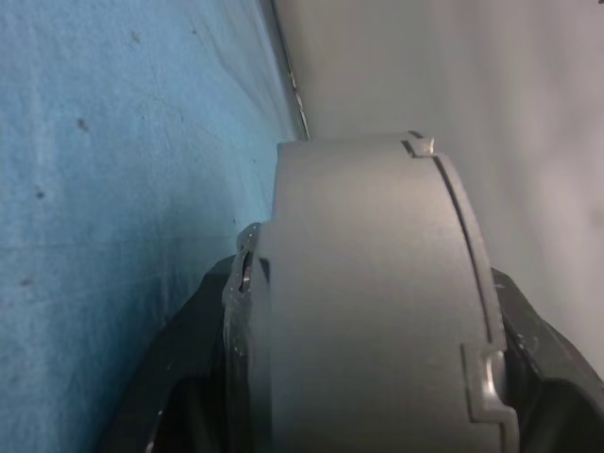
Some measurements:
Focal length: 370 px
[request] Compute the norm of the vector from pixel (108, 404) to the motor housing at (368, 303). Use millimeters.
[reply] Just about 52 millimeters.
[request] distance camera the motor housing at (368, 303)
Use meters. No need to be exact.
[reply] About 0.06 meters.
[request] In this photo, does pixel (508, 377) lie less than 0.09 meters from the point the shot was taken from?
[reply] yes
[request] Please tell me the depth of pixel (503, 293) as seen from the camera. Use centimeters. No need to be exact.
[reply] I'd estimate 8 centimeters.
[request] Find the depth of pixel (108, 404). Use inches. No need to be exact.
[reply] Looks like 3 inches.
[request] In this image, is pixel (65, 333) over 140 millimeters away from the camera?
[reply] no
